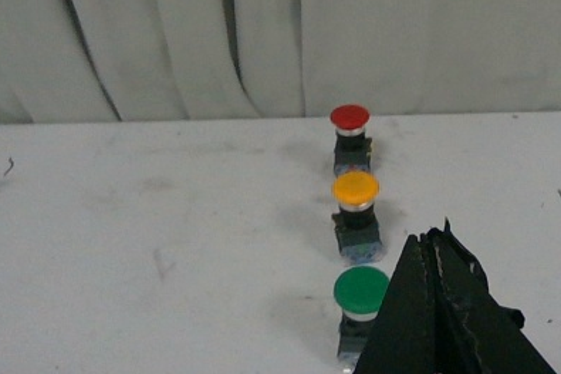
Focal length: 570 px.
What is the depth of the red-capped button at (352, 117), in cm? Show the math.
Actual size ≈ 3.7 cm
Endpoints: (330, 117), (368, 117)
Apparent size = 368 - 330 = 38 px
Depth = focal length * actual size / apparent size = 570 * 3.7 / 38 = 55.5 cm
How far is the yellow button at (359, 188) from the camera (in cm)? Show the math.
Actual size ≈ 3.6 cm
Endpoints: (333, 188), (378, 188)
Apparent size = 378 - 333 = 45 px
Depth = focal length * actual size / apparent size = 570 * 3.6 / 45 = 45.6 cm
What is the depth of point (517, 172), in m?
0.588
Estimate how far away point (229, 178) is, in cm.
59.6
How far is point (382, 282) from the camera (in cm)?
37.1
